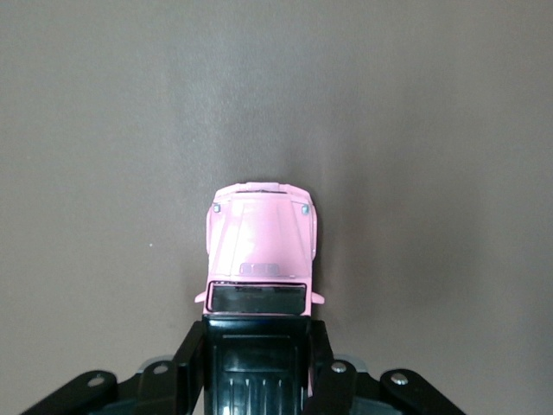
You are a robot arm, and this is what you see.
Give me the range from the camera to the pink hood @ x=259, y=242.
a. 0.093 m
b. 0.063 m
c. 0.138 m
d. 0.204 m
c
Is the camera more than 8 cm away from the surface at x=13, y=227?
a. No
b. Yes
b
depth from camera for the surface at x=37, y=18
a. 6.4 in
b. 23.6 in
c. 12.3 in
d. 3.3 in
a
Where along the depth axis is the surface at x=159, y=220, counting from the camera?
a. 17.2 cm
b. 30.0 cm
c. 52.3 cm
a
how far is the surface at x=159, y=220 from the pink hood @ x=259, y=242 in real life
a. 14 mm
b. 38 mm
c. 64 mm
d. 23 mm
c
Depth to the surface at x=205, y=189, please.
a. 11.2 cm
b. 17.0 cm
b
